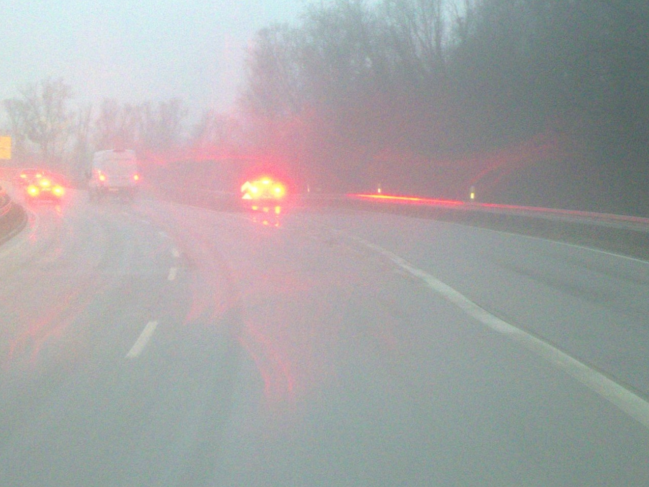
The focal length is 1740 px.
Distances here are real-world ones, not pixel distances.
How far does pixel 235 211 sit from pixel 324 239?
13.0 ft

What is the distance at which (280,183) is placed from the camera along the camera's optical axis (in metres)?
74.1

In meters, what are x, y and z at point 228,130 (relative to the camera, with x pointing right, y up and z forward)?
(-4.05, 4.75, 73.84)

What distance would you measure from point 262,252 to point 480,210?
1516 centimetres

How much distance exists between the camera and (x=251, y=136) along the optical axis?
73910 millimetres

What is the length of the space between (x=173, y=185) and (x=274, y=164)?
4341 mm

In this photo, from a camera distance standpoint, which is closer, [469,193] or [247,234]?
[469,193]

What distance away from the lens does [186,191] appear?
242 ft

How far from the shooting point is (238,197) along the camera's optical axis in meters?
74.1

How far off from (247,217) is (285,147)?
3376 millimetres

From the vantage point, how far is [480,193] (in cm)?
6092

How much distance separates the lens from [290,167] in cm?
7415

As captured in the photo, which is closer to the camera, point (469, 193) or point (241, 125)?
point (469, 193)

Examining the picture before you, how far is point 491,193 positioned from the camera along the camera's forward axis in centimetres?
6099

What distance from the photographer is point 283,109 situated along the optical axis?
74.0m

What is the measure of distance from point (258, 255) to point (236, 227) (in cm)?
148

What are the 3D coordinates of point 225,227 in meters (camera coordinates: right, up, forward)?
(-4.20, 0.64, 73.95)

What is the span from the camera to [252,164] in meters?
74.0

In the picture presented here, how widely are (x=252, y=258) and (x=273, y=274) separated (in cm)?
114

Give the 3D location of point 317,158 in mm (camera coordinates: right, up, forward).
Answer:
(-289, 3573, 74110)
